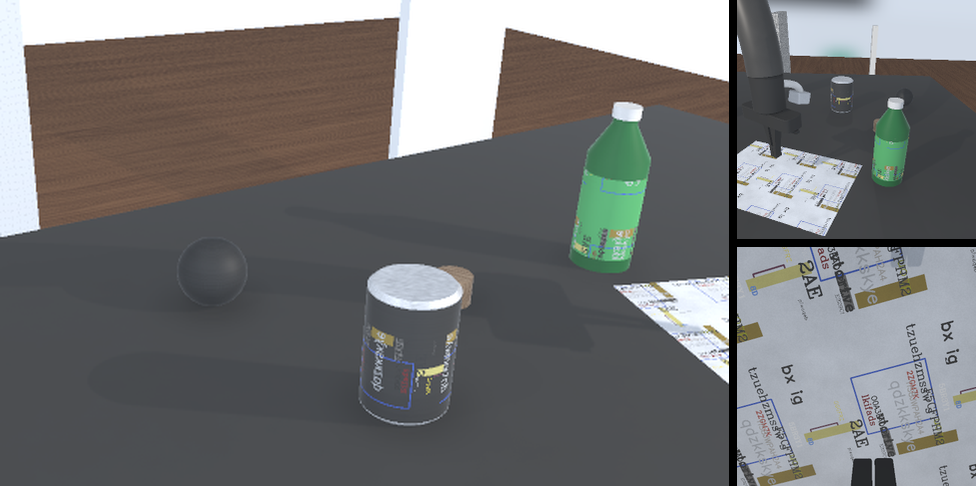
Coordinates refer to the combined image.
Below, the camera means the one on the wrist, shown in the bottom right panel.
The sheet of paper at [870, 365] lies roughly 70 millimeters from the fingertips.
